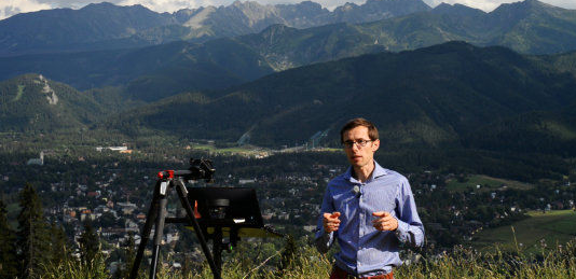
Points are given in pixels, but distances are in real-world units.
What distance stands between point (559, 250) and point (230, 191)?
3684 mm

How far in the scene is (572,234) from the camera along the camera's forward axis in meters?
47.9

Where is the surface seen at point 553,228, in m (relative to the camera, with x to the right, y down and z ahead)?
(26.58, 8.96, 51.13)

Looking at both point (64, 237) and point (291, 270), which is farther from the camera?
point (64, 237)

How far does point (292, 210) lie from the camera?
245ft

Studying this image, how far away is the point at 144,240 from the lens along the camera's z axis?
3851 mm

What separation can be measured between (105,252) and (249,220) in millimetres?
3930

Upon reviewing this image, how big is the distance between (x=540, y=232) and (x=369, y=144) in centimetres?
5101

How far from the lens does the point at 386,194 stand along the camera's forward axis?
3.88 metres

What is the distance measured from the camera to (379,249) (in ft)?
12.7

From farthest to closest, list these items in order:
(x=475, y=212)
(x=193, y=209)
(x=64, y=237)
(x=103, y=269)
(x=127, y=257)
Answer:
(x=475, y=212), (x=64, y=237), (x=127, y=257), (x=103, y=269), (x=193, y=209)

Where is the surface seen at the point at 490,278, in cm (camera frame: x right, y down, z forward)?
(210, 144, 530)

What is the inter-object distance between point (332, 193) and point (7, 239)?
2264 cm

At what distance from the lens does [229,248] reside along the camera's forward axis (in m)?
4.40

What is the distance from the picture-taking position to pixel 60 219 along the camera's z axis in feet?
233

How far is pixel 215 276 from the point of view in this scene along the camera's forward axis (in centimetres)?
430

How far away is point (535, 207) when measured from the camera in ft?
242

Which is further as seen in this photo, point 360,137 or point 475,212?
point 475,212

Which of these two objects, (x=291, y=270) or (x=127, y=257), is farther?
(x=127, y=257)

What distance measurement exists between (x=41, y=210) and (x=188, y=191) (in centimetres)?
2260

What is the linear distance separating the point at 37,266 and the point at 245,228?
2207 cm

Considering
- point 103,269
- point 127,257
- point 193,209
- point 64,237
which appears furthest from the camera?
point 64,237

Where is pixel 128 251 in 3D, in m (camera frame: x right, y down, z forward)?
(-4.48, 3.16, 14.47)
